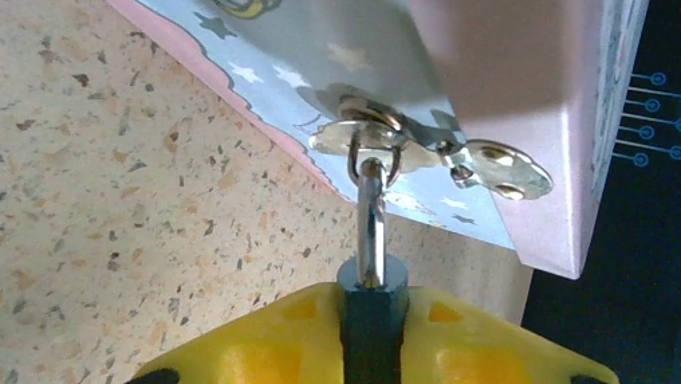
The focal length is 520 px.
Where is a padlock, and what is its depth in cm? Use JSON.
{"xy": [507, 169], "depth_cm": 7.9}
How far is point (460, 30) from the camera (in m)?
0.054
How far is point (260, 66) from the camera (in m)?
0.087
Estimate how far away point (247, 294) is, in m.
0.136
